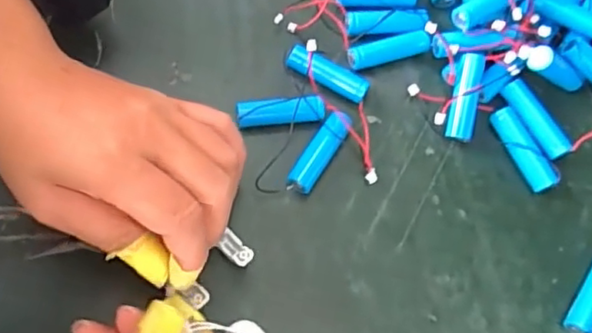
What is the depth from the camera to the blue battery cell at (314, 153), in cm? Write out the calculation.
Opposite edges: (345, 114), (295, 189)
True span parallel to the image plane ≈ 5.1 cm
Span in pixels = √((345 - 295)² + (189 - 114)²) = 90 px
Focal length ≈ 590 px
Depth = focal length × true span / span in pixels = 590 × 5.1 / 90 = 33.4 cm
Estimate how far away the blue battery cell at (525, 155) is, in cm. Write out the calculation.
Opposite edges: (499, 109), (550, 188)
True span parallel to the image plane ≈ 5.5 cm
Span in pixels = √((550 - 499)² + (188 - 109)²) = 94 px
Depth = focal length × true span / span in pixels = 590 × 5.5 / 94 = 34.5 cm
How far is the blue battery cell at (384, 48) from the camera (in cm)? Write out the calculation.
Opposite edges: (348, 60), (431, 40)
True span parallel to the image plane ≈ 5.3 cm
Span in pixels = √((431 - 348)² + (60 - 40)²) = 85 px
Depth = focal length × true span / span in pixels = 590 × 5.3 / 85 = 36.8 cm
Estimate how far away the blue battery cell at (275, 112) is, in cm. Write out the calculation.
Opposite edges: (236, 116), (325, 107)
True span parallel to the image plane ≈ 5.2 cm
Span in pixels = √((325 - 236)² + (116 - 107)²) = 89 px
Depth = focal length × true span / span in pixels = 590 × 5.2 / 89 = 34.5 cm
